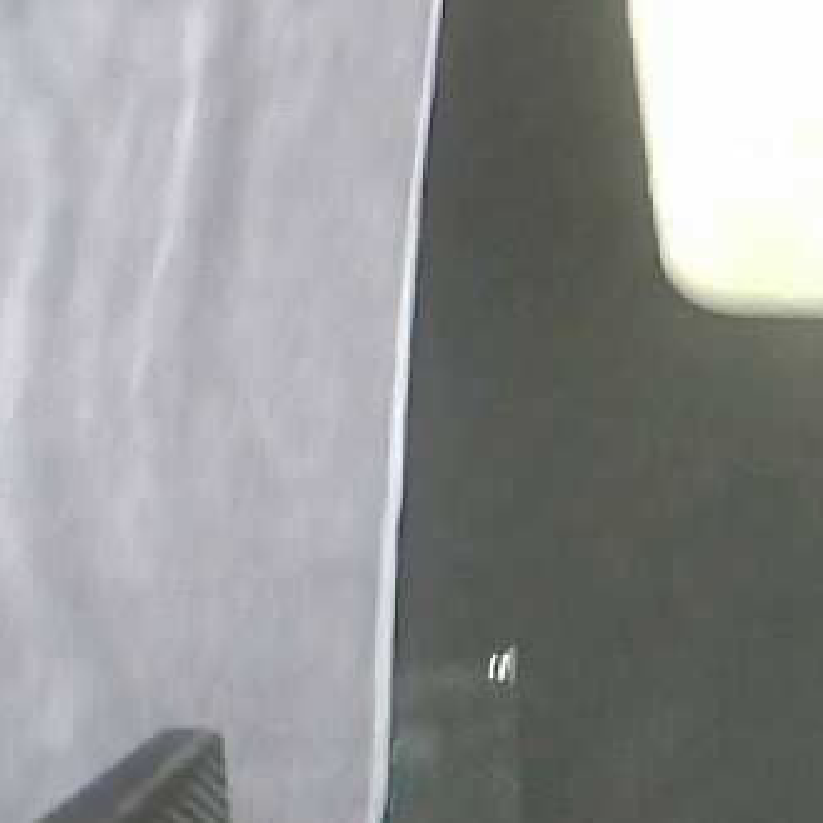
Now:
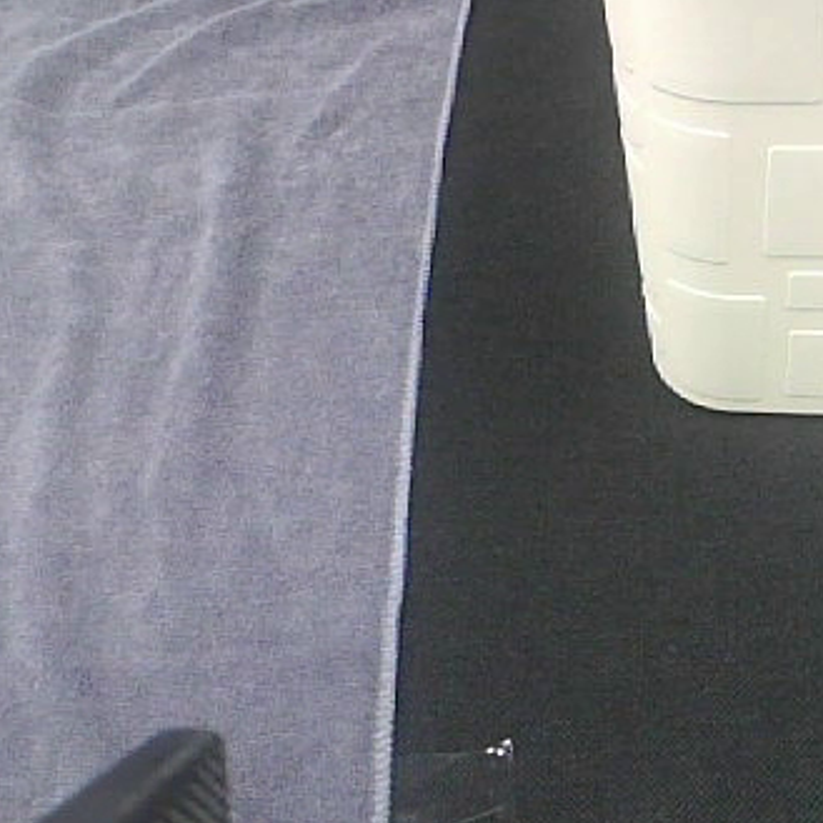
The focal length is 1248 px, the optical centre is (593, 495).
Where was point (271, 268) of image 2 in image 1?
[259, 147]
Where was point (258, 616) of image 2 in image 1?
[252, 525]
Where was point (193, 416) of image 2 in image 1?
[180, 311]
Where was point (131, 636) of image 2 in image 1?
[122, 546]
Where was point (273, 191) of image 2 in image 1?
[258, 60]
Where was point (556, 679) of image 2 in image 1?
[559, 593]
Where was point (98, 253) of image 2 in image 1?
[77, 131]
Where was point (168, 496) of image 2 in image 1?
[156, 397]
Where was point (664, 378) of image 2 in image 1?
[670, 277]
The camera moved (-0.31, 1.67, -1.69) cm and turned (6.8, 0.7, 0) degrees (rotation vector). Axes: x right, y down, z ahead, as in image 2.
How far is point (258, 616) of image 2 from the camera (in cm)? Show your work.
Same point in image 1: (252, 525)
Lens distortion: small
With the camera's turn undone = (252, 525) rotated by (-6.8, -0.7, 0) degrees = (232, 675)
Disparity in y = 675 - 616 = 59 px
Pixels from centre = 675 - 495 = 180 px
Depth = (focal length · move down - pixels from centre · move ahead) / disparity = (1248 · 1.67 - 180 · (-1.69)) / 59 = (2084.16 - (-304.2)) / 59 = 2388.36 / 59 = 40.5 cm
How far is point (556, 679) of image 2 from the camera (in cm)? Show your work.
Same point in image 1: (559, 593)
Lens distortion: small
With the camera's turn undone = (559, 593) rotated by (-6.8, -0.7, 0) degrees = (543, 744)
Disparity in y = 744 - 679 = 65 px
Pixels from centre = 744 - 495 = 249 px
Depth = (focal length · move down - pixels from centre · move ahead) / disparity = (1248 · 1.67 - 249 · (-1.69)) / 65 = (2084.16 - (-420.81)) / 65 = 2504.97 / 65 = 38.5 cm
